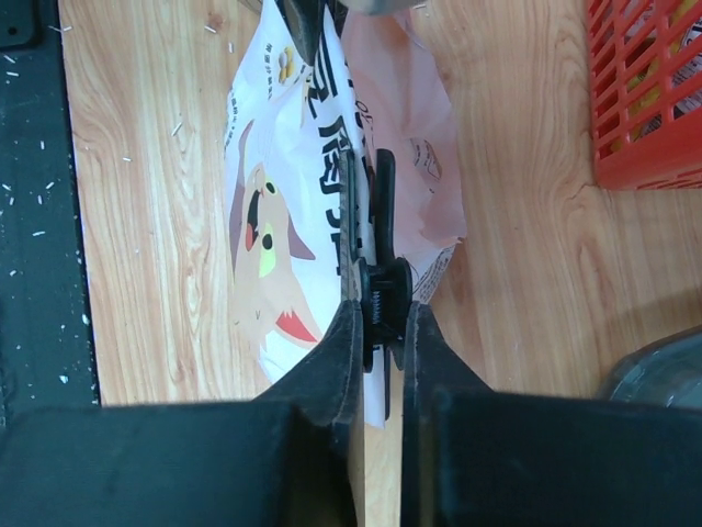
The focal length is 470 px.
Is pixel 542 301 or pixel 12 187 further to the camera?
pixel 12 187

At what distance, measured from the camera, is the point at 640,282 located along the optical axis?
1.061ft

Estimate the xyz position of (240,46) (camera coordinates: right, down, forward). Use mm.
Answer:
(-82, -162, 355)

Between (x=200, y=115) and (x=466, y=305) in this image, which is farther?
(x=200, y=115)

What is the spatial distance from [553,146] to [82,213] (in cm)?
34.7

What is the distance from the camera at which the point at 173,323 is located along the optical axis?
0.345 meters

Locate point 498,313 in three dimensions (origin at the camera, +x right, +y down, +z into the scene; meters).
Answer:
(0.105, 0.035, 0.329)

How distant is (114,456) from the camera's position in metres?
0.033

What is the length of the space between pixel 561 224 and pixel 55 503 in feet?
1.138

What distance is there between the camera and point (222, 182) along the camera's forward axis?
1.146 feet

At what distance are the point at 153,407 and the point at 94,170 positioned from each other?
374mm

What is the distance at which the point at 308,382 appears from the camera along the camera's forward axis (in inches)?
3.41

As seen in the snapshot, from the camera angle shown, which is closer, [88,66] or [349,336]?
[349,336]

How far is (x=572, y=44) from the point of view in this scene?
1.109 feet

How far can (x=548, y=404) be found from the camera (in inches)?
1.25

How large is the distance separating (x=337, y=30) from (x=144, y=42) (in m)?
0.260

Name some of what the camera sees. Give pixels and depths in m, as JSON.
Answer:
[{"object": "black clip", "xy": [382, 264], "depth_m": 0.152}]

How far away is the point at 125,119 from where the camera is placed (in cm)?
35.8
